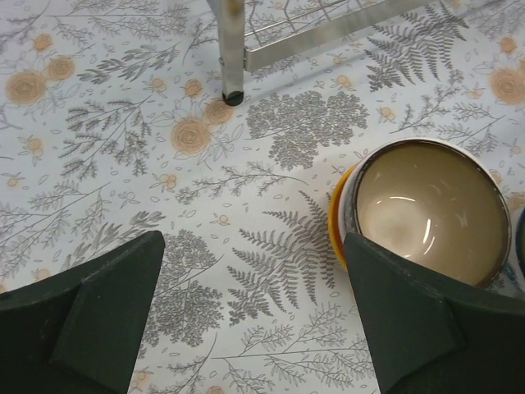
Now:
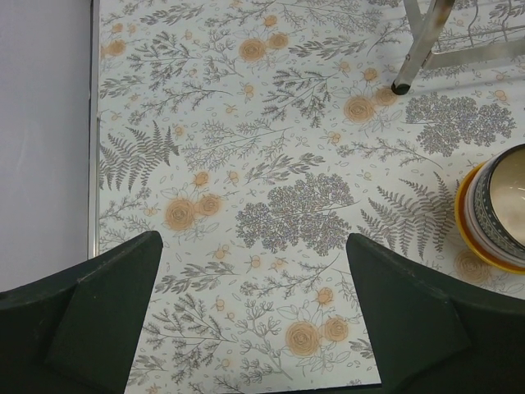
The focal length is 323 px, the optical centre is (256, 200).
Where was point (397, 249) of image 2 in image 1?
[284, 302]
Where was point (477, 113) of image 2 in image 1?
[326, 108]
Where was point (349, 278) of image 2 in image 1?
[239, 360]
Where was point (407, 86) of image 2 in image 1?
[240, 93]
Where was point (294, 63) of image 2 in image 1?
[90, 94]
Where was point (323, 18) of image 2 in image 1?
[115, 26]
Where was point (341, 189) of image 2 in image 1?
[196, 247]
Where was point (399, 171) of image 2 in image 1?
[259, 202]
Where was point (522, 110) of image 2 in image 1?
[369, 93]
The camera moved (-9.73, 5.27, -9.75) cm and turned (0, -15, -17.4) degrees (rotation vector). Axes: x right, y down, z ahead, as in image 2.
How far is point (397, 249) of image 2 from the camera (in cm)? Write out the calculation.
Match in image 1: (284, 302)
Lens distortion: small
Without the rotation = (284, 302) rotated by (0, 15, 17.4) degrees = (337, 324)
Disparity in y = 324 - 249 = 75 px
Pixels from centre = 324 - 200 = 124 px
Depth = (focal length · move down - pixels from centre · move ahead) / disparity = (323 · 5.27 - 124 · (-9.75)) / 75 = (1702.21 - (-1209)) / 75 = 2911.21 / 75 = 38.8 cm
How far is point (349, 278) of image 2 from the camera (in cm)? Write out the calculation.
Match in image 1: (239, 360)
Lens distortion: small
Without the rotation = (239, 360) rotated by (0, 15, 17.4) degrees = (275, 361)
Disparity in y = 361 - 278 = 83 px
Pixels from centre = 361 - 200 = 161 px
Depth = (focal length · move down - pixels from centre · move ahead) / disparity = (323 · 5.27 - 161 · (-9.75)) / 83 = (1702.21 - (-1569.75)) / 83 = 3271.96 / 83 = 39.4 cm
